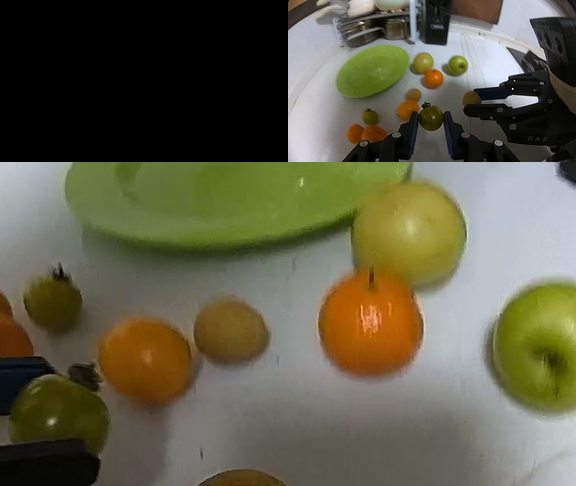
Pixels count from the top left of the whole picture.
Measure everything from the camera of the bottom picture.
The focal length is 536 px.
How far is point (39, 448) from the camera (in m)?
0.122
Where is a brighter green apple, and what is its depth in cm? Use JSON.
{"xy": [556, 344], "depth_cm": 15.9}
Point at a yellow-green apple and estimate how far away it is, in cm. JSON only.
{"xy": [411, 232], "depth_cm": 20.7}
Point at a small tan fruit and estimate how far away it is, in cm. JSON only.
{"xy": [230, 329], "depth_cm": 20.9}
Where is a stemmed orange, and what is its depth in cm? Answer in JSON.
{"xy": [369, 321], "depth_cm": 18.9}
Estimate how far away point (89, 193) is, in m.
0.308
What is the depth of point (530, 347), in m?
0.166
